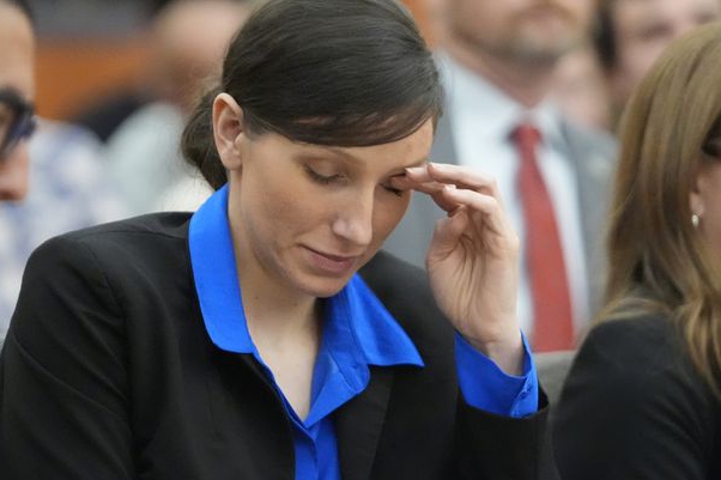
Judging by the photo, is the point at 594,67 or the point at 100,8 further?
the point at 100,8

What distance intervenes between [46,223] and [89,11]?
3.13m

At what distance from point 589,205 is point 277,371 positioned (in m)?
3.21

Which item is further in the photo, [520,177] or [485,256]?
[520,177]

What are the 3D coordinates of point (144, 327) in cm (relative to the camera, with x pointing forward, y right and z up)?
(420, -29, -12)

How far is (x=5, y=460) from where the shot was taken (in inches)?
161

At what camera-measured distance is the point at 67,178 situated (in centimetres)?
925

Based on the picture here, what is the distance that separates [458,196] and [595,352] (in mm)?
632

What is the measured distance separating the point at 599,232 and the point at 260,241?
3.08m

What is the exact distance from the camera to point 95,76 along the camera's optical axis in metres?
12.1

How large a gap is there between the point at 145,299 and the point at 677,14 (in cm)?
484

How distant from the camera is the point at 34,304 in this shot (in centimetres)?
419

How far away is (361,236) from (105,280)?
1.17 ft

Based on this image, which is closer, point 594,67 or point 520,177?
point 520,177

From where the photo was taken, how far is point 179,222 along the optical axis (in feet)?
15.5

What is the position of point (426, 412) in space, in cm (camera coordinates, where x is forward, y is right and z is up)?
(464, 10, -26)

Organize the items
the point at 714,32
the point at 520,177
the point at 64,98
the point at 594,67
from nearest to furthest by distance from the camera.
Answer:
the point at 714,32 < the point at 520,177 < the point at 594,67 < the point at 64,98

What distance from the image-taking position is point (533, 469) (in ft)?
14.8

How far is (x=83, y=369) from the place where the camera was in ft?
13.4

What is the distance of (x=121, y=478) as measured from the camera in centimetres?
407

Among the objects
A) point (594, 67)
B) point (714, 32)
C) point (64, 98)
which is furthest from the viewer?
point (64, 98)

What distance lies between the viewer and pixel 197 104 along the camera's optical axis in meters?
4.89

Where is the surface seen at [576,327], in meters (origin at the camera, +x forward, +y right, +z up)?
(7.30, 0.50, -0.20)
